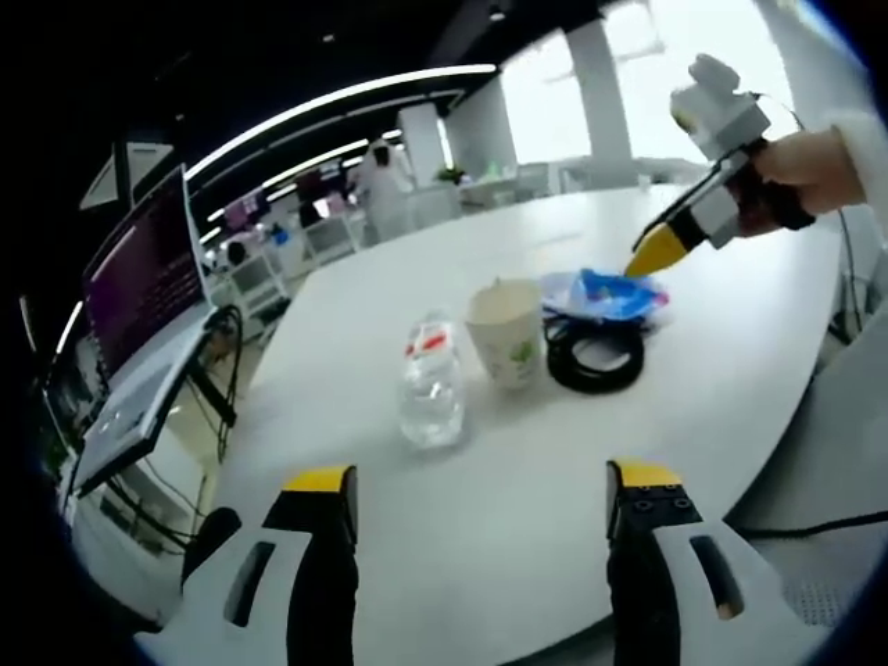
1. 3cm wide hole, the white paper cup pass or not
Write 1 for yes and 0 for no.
0
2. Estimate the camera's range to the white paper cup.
approximately 22.7cm
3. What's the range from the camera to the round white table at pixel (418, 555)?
approximately 15.8cm
